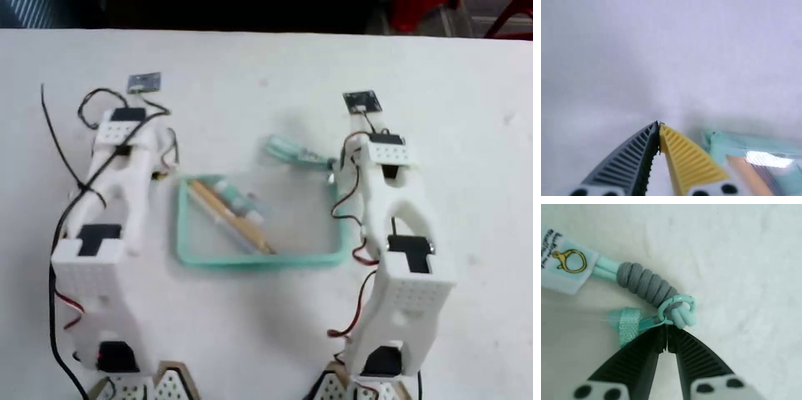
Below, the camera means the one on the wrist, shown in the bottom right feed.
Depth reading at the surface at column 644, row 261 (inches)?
5 in.
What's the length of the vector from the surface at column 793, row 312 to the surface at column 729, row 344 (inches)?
Close to 2 in.
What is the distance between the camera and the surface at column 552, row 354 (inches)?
6 in from the camera.
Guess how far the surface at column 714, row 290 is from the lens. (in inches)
About 6 in.
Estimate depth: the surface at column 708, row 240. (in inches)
5 in or so.
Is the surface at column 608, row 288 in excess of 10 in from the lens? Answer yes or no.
no
